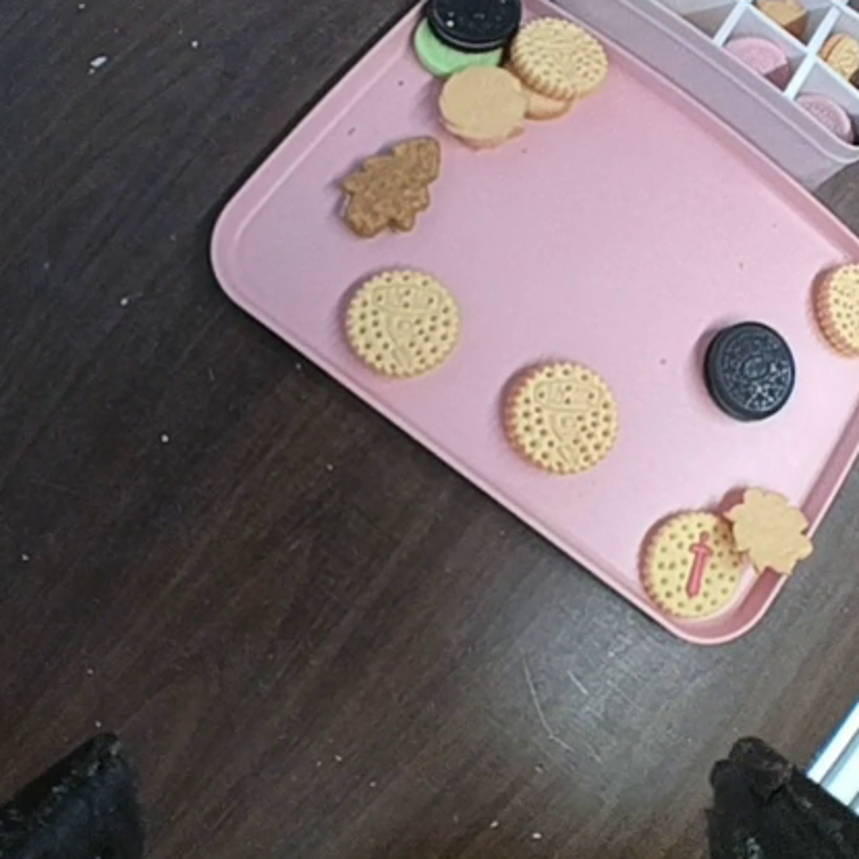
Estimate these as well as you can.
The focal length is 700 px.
Determine whether the gripper lies to the right or left of the pink tray at x=629, y=229 in image coordinates.
Answer: left
To get the pink tray at x=629, y=229 over to the round golden cookie at x=403, y=320, would it have to go right or left in the image?
Answer: left
Is the white divided plastic box at x=694, y=9 to the left of the tool center point of the end effector? Answer yes or no.
Answer: no
The green cookie at x=445, y=61: which way does the pink tray at x=629, y=229 have to move to get there, right or left?
Answer: left
Image-space vertical direction needed to move the round golden cookie at x=403, y=320 onto the green cookie at x=445, y=61: up or down?
Answer: up
